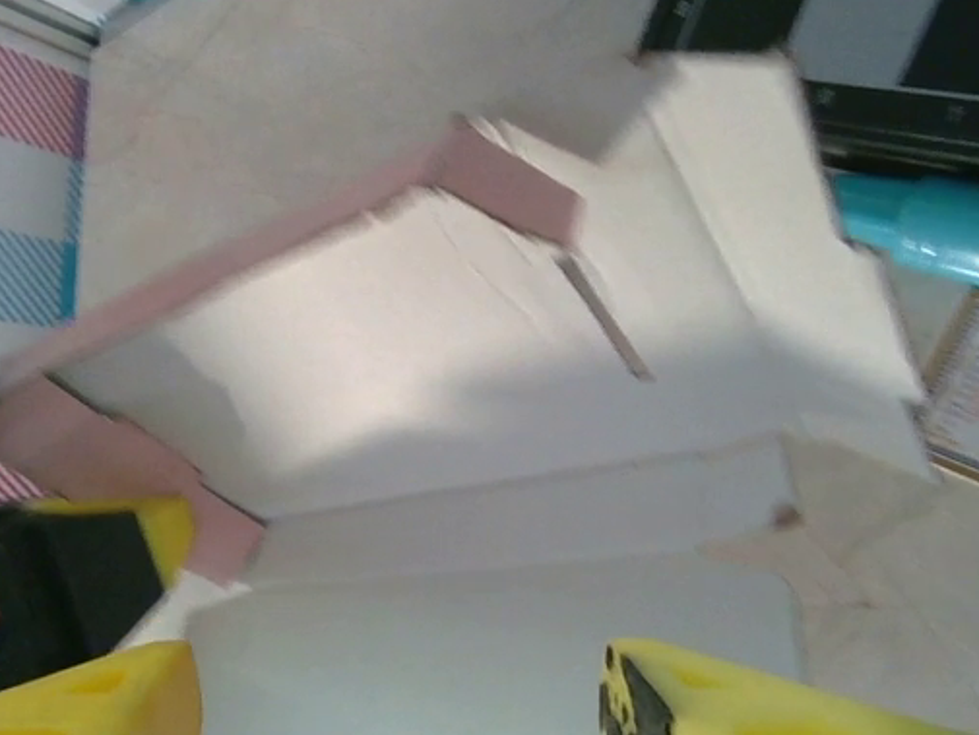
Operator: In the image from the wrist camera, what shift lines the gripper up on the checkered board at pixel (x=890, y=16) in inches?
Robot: right: 6.5, up: 2.9
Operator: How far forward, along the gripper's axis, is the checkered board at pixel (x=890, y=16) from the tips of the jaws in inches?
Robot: 8.4
